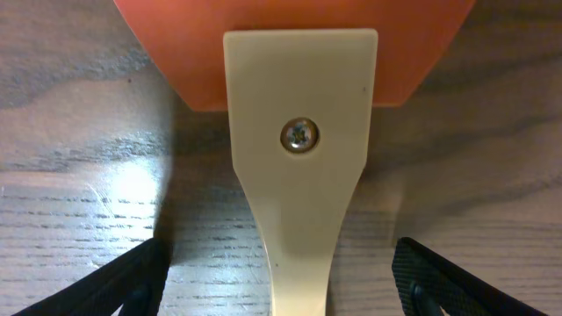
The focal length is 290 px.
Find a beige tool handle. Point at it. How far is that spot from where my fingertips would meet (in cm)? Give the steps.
Where the fingertips would meet: at (277, 261), depth ≈ 9.5 cm
Beige tool handle: at (301, 71), depth ≈ 5.9 cm
Ahead = object depth - fingertip depth = 5.9 - 9.5 = -3.6 cm
Right of the fingertips ≈ 0.5 cm
Down from the fingertips ≈ -5.3 cm
Total distance = √(ahead² + right² + down²) = √((-3.6)² + 0.5² + (-5.3)²) = 6.4 cm
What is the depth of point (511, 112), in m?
0.086
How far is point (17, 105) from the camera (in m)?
0.079
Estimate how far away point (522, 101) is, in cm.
8.5
